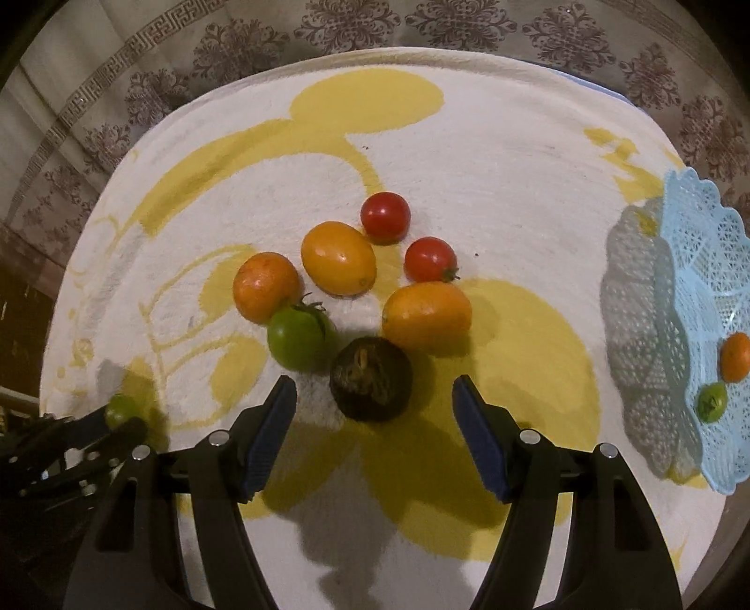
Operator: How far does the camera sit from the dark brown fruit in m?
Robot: 0.122 m
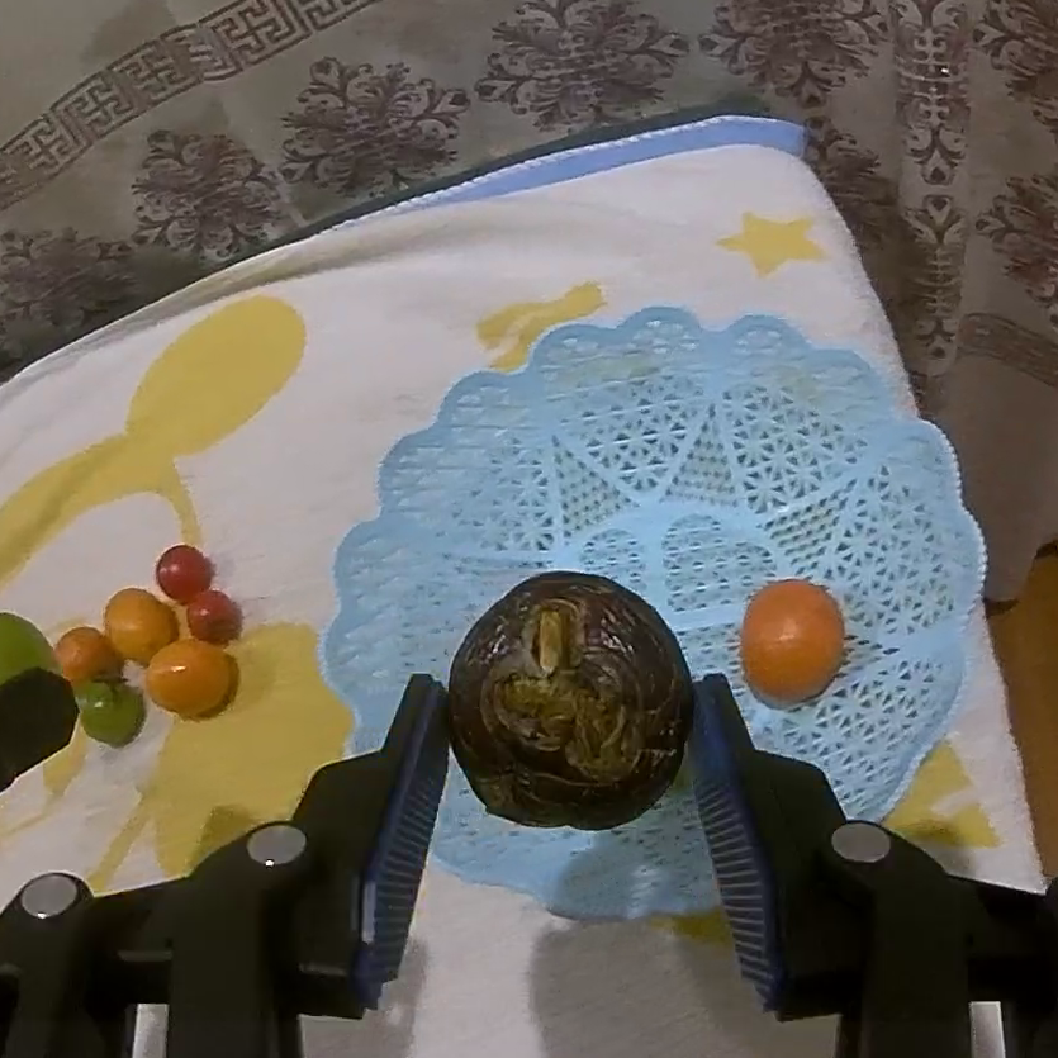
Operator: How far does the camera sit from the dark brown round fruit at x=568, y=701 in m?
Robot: 0.109 m
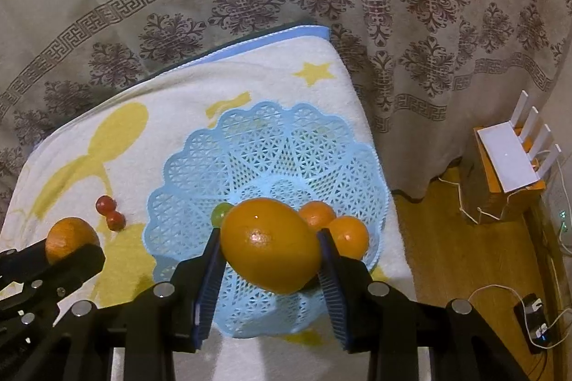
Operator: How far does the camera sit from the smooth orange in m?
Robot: 0.100 m
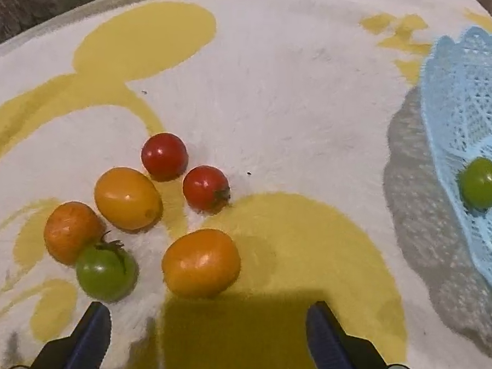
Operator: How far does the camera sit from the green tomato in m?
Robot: 0.178 m
